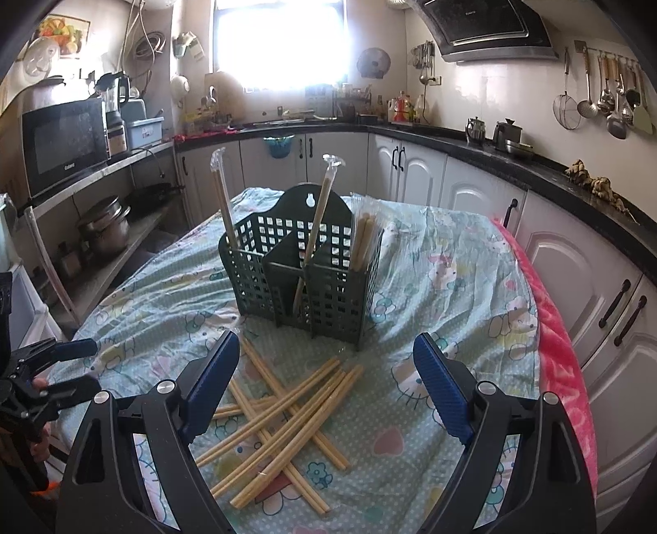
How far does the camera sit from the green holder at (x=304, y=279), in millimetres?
256 millimetres.
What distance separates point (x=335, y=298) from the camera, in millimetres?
257 millimetres.
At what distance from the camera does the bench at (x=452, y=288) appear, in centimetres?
36.4 centimetres.
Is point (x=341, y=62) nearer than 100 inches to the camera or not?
Yep.
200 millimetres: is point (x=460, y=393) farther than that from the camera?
Nope.
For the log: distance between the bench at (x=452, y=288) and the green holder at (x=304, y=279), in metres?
0.247 metres.
